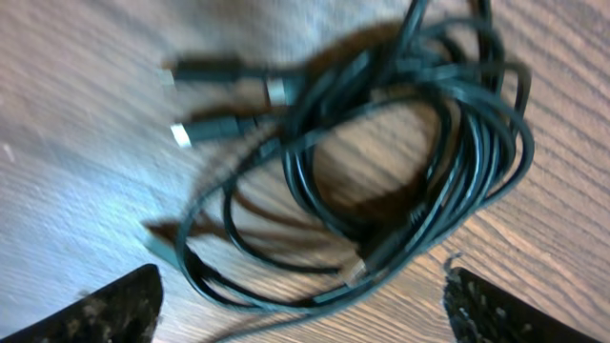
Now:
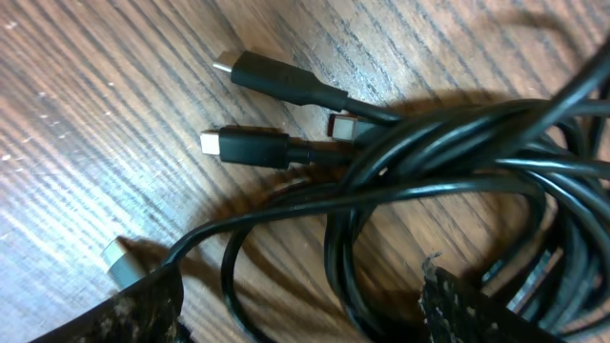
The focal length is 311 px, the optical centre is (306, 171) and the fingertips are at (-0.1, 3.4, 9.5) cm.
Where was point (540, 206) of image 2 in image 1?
[443, 107]
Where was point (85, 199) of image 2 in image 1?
[105, 200]
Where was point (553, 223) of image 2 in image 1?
[461, 117]
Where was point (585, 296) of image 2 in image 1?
[498, 162]
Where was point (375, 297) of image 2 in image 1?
[349, 210]
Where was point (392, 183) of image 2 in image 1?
[319, 124]
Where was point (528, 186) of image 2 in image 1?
[424, 94]
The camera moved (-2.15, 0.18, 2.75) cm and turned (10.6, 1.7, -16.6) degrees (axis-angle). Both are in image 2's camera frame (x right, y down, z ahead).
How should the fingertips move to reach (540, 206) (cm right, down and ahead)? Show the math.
Same point in image 1: (443, 107)
Lens distortion: small
Without the rotation = (443, 107) rotated by (-10.6, -1.7, 16.6) degrees = (435, 204)
Parallax in x = 435 - 540 = -105 px
Pixels from centre = 435 - 306 = 129 px
Depth = (focal length * move right - pixels from centre * move ahead) / parallax = (311 * (-2.15) - 129 * 2.75) / (-105) = (-668.65 - 354.75) / (-105) = -1023.4 / (-105) = 9.7 cm
Right of the camera = (x - centre x) * depth / focal length = (540 - 306) * 9.7 / 311 = 7.3 cm
Down from the camera = (y - centre y) * depth / focal length = (206 - 171) * 9.7 / 311 = 1.1 cm
Offset = (right, down, depth) - fingertips = (7.3, 1.1, 9.7) - (-0.1, 3.4, 9.5) = (7.4, -2.3, 0.2) cm
If I closed now, would that point be between the fingertips? no
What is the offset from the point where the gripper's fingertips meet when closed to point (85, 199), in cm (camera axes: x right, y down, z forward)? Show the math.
Same point in image 1: (105, 200)
Lens distortion: small
Without the rotation = (105, 200) rotated by (-10.6, -1.7, 16.6) degrees = (80, 197)
Parallax in x = 80 - 85 = -5 px, too small to triangulate
Estimated depth ~ 10.8 cm
Right of the camera = (x - centre x) * depth / focal length = (85 - 306) * 10.8 / 311 = -7.7 cm
Down from the camera = (y - centre y) * depth / focal length = (199 - 171) * 10.8 / 311 = 1.0 cm
Offset = (right, down, depth) - fingertips = (-7.7, 1.0, 10.8) - (-0.1, 3.4, 9.5) = (-7.6, -2.4, 1.3) cm
If I closed now, would that point be between the fingertips? no
